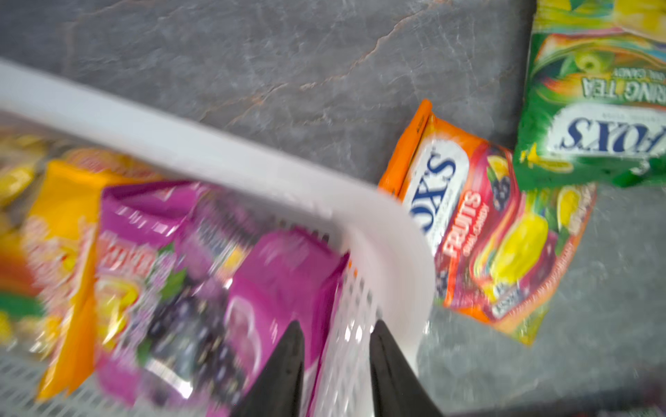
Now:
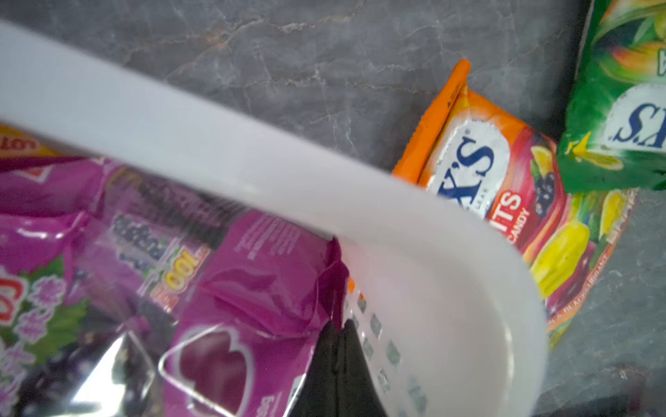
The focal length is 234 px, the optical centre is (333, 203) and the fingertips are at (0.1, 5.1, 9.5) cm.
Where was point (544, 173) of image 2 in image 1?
[499, 176]
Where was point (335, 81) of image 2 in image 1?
[338, 119]
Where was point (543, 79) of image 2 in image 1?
[501, 104]
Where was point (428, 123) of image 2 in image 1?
[403, 145]
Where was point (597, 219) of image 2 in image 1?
[553, 212]
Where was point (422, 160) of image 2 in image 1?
[402, 172]
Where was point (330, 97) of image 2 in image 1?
[334, 131]
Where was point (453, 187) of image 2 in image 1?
[425, 189]
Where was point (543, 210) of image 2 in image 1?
[501, 204]
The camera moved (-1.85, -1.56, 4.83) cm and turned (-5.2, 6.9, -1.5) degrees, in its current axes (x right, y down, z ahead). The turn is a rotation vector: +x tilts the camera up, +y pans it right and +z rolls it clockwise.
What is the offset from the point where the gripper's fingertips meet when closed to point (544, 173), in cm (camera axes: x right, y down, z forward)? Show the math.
In image 1: (499, 176)
Lens distortion: small
Corrected for the turn = (499, 176) rotated by (5.2, -6.9, 1.5) degrees = (462, 161)
Disparity in x = 462 - 544 = -82 px
Pixels from centre = 462 - 333 = 129 px
Depth = (focal length * move right - pixels from centre * move ahead) / disparity = (234 * (-1.85) - 129 * 4.83) / (-82) = (-432.9 - 623.07) / (-82) = -1055.97 / (-82) = 12.9 cm
Right of the camera = (x - centre x) * depth / focal length = (544 - 333) * 12.9 / 234 = 11.6 cm
Down from the camera = (y - centre y) * depth / focal length = (173 - 203) * 12.9 / 234 = -1.7 cm
From the fingertips = (right, down, depth) - fingertips = (11.6, -1.7, 12.9) - (0.1, 5.1, 9.5) = (11.5, -6.8, 3.4) cm
Would closing now pinch that exact spot? no
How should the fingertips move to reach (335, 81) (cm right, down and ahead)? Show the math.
In image 1: (338, 119)
Lens distortion: small
Corrected for the turn = (338, 119) rotated by (5.2, -6.9, 1.5) degrees = (312, 94)
Disparity in x = 312 - 335 = -23 px
Pixels from centre = 312 - 333 = -21 px
Depth = (focal length * move right - pixels from centre * move ahead) / disparity = (234 * (-1.85) - (-21) * 4.83) / (-23) = (-432.9 - (-101.43)) / (-23) = -331.47 / (-23) = 14.4 cm
Right of the camera ≈ 0.1 cm
Down from the camera ≈ -7.0 cm
From the fingertips = (right, down, depth) - fingertips = (0.1, -7.0, 14.4) - (0.1, 5.1, 9.5) = (0.0, -12.1, 4.9) cm
Would closing now pinch that exact spot? no
